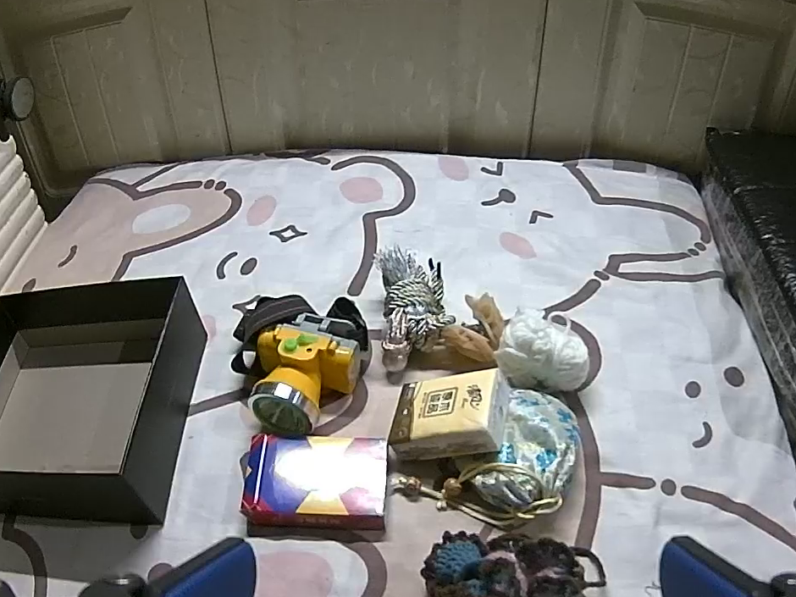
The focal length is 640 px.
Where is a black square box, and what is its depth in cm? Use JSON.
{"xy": [66, 408], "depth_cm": 45.2}
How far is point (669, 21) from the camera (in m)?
0.541
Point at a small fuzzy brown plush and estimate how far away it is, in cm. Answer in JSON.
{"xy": [484, 309], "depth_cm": 46.9}
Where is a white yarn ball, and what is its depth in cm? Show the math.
Pixel: (541, 351)
Edges: (499, 345), (588, 354)
Span in the image = √((588 − 499)² + (354 − 345)²) = 89 px
Physical span ≈ 6.4 cm
Distance = focal length × physical span ÷ span in the image = 640 × 6.4 ÷ 89 = 46.0 cm
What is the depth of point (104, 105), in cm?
61.4
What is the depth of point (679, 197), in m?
0.641
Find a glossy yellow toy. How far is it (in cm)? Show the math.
Pixel: (306, 362)
Edges: (254, 414), (333, 335)
Span in the image = √((333 − 254)² + (414 − 335)²) = 112 px
Physical span ≈ 7.8 cm
Distance = focal length × physical span ÷ span in the image = 640 × 7.8 ÷ 112 = 44.6 cm
